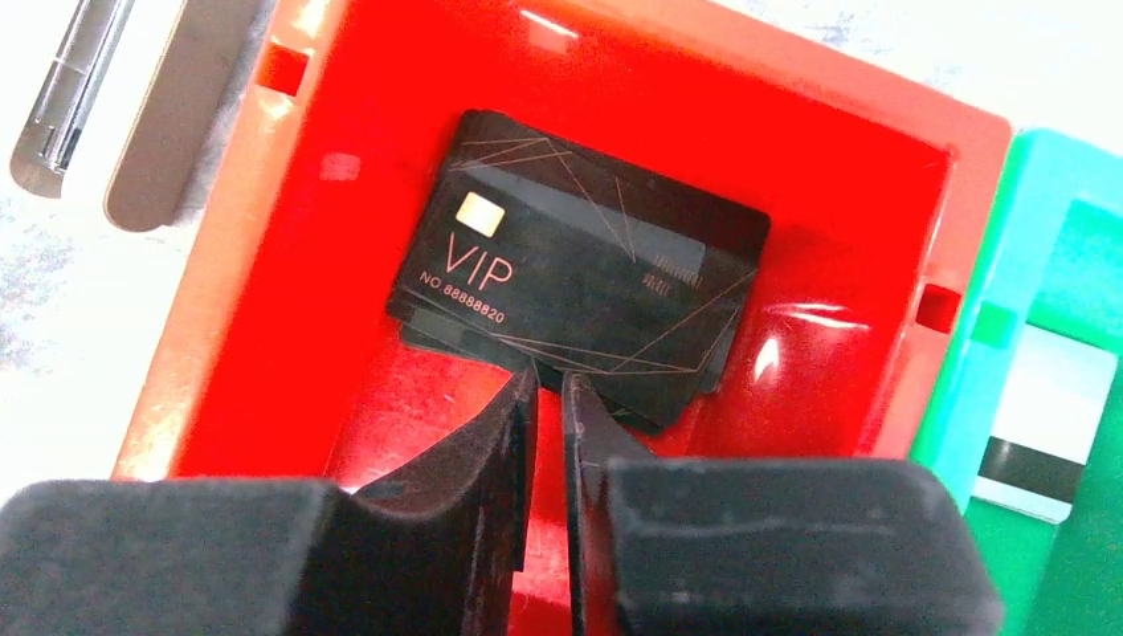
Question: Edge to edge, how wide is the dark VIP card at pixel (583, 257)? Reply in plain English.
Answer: In reality, the dark VIP card at pixel (583, 257) is 6.0 cm wide.

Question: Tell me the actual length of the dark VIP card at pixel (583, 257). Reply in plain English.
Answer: At its longest, the dark VIP card at pixel (583, 257) measures roughly 9.2 cm.

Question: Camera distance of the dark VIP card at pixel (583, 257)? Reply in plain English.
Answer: The distance from the camera to the dark VIP card at pixel (583, 257) is 16.0 cm.

